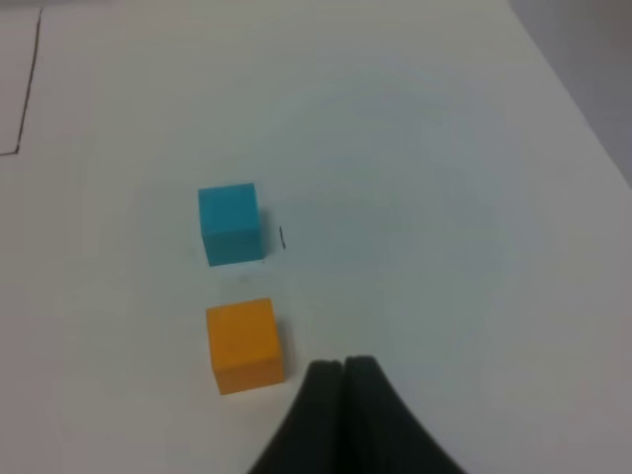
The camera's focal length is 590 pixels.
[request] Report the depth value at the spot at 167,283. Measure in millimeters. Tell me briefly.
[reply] The spot at 167,283 has a depth from the camera of 421 mm.
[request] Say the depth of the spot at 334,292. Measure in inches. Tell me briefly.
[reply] From where the picture was taken, the spot at 334,292 is about 16.4 in away.
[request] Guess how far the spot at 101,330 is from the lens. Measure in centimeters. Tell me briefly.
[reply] From the viewpoint of this photo, the spot at 101,330 is 39.9 cm away.
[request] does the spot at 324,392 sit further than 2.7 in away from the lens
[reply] Yes
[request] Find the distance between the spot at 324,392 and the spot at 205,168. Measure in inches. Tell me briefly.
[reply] A string stretched from the spot at 324,392 to the spot at 205,168 would measure 16.0 in.
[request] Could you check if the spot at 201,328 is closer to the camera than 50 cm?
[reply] Yes
